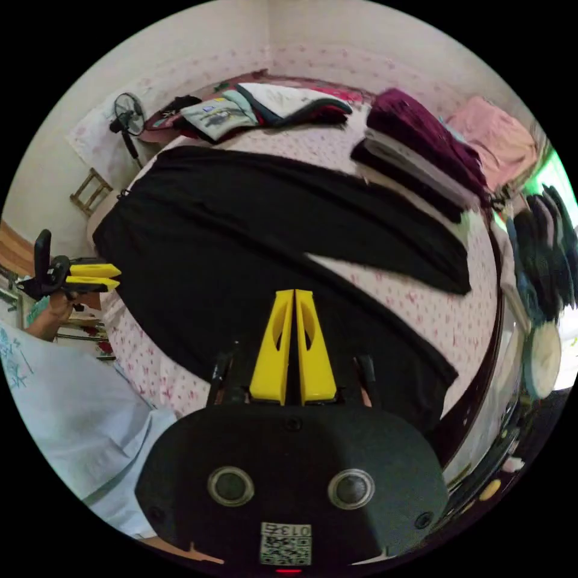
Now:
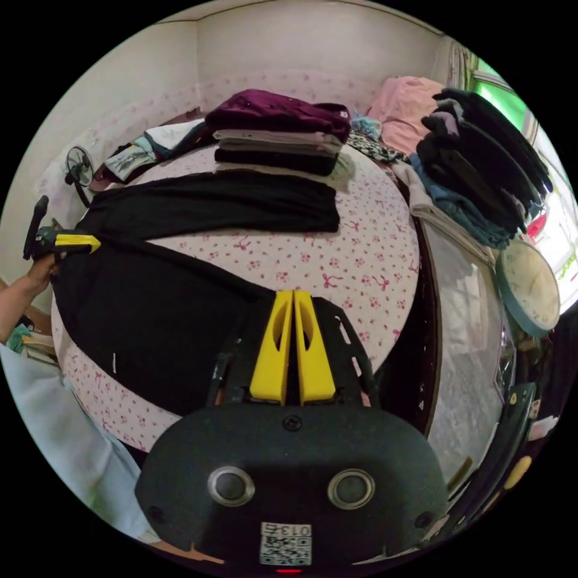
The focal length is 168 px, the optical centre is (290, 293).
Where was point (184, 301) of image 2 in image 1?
[369, 346]
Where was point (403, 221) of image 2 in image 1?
[492, 288]
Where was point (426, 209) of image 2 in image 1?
[510, 287]
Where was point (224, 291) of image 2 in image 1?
[402, 341]
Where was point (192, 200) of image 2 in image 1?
[350, 212]
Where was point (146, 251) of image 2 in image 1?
[307, 270]
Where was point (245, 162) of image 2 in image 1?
[386, 174]
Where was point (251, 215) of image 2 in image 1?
[416, 262]
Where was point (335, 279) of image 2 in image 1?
[458, 339]
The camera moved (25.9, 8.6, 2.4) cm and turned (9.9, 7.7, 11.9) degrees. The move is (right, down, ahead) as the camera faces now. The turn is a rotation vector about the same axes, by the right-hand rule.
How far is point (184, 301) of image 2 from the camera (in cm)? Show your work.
Same point in image 1: (369, 346)
Lens distortion: too large to triangulate
Estimated depth ≈ 21.2 cm
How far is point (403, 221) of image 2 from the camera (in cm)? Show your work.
Same point in image 1: (492, 288)
Lens distortion: too large to triangulate
Estimated depth ≈ 31.2 cm
